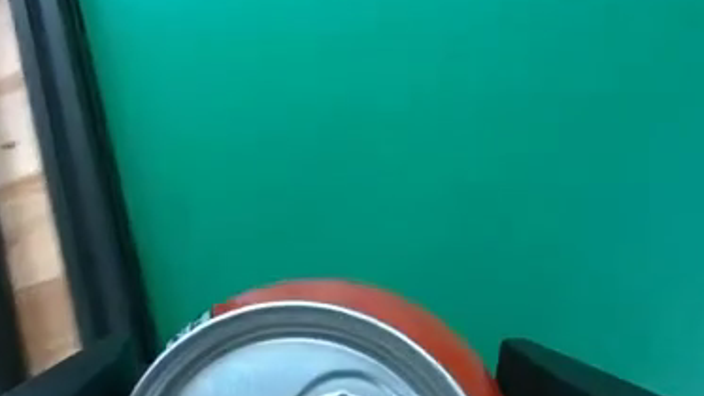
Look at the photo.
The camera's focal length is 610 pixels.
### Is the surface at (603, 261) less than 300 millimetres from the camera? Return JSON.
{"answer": true}

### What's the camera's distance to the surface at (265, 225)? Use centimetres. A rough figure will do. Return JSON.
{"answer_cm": 22}

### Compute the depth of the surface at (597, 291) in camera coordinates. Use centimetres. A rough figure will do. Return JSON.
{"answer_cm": 20}

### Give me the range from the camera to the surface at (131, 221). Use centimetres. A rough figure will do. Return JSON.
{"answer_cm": 22}

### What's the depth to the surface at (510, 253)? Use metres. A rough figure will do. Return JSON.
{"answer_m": 0.21}

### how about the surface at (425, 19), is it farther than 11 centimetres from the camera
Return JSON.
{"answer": true}

